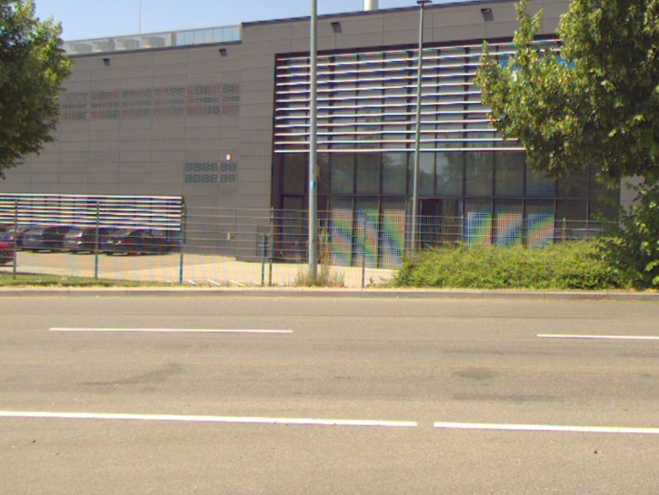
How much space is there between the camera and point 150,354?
27.3ft

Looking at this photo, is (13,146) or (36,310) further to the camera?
(13,146)

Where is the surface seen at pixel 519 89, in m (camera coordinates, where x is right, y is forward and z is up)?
(3.39, 14.67, 2.71)

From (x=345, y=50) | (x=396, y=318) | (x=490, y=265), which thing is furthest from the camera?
(x=345, y=50)

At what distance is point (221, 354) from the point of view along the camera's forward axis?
8251 millimetres

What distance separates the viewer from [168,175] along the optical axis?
4920 cm

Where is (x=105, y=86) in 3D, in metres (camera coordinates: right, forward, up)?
(-13.75, 51.39, 9.51)

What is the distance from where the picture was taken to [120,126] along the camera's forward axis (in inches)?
1994

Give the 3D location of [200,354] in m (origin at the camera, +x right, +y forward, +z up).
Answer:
(-1.27, 8.31, -1.00)

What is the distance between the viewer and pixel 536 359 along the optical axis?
26.4 feet

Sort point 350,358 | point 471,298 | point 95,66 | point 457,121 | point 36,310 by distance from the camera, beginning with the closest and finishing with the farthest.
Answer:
point 350,358, point 36,310, point 471,298, point 457,121, point 95,66

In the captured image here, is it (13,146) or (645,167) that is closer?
(645,167)

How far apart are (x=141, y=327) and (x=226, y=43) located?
3882 centimetres

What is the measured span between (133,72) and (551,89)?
39857 millimetres

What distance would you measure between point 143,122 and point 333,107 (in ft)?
49.6

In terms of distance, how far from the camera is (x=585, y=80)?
13.5 meters

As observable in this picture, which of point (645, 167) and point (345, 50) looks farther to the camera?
point (345, 50)

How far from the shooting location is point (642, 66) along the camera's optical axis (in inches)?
539

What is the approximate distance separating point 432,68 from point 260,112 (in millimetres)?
9274

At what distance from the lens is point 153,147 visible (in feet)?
162

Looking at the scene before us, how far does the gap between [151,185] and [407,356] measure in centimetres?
4296

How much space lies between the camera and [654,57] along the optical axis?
13.6 meters

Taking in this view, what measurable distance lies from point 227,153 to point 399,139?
12.2 meters
